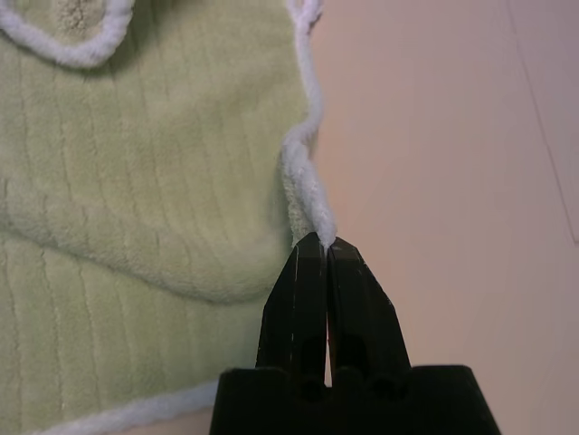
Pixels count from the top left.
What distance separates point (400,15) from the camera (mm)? 292
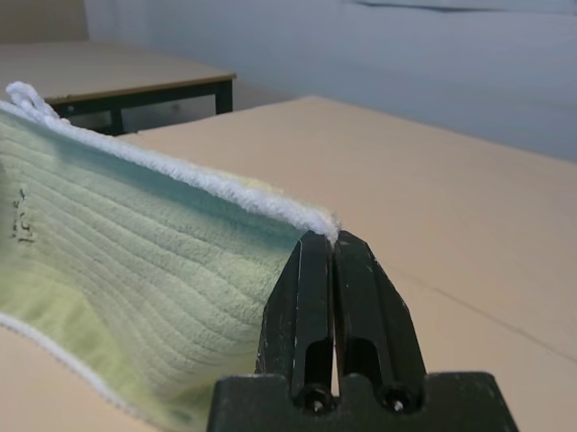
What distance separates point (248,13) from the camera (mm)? 1760
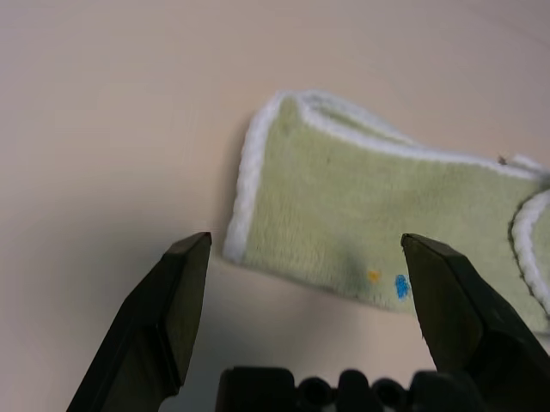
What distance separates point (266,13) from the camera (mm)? 242
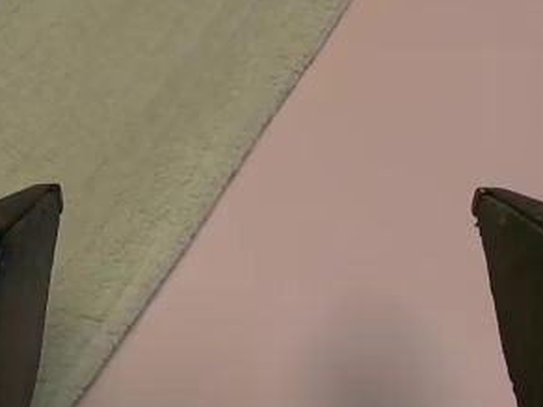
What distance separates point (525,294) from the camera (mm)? 109
